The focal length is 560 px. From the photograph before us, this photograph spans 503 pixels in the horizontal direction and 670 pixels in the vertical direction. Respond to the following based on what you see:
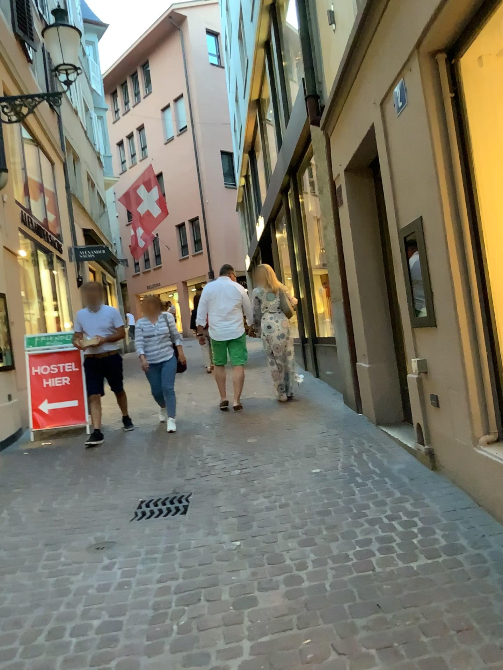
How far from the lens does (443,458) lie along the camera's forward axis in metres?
3.39

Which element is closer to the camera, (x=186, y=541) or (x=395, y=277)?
(x=186, y=541)

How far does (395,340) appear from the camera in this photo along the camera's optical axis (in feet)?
15.2

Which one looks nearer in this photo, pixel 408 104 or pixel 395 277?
pixel 408 104

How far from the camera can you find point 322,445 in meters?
4.60

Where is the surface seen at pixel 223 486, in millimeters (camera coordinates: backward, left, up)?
(-3945, 195, -1124)

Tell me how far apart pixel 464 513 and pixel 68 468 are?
3.34 m

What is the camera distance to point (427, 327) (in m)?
3.46

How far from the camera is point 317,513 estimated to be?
3207mm

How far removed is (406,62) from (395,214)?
89cm

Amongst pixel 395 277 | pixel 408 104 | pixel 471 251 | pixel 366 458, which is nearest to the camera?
pixel 471 251

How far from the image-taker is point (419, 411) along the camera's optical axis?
12.2ft

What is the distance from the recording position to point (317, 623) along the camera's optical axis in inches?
85.0

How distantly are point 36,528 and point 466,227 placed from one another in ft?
10.1

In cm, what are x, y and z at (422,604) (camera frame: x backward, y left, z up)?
(-217, -67, -108)

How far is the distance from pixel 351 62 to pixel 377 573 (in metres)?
3.45

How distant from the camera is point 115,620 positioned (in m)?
2.38

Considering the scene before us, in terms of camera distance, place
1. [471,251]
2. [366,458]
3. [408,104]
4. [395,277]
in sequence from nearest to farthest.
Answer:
[471,251] → [408,104] → [395,277] → [366,458]

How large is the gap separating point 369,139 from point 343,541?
9.30ft

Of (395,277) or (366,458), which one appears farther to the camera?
(366,458)

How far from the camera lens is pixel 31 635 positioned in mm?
2326

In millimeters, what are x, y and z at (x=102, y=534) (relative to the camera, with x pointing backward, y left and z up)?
(-3316, 879, -1225)

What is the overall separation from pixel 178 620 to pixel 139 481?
81.7 inches
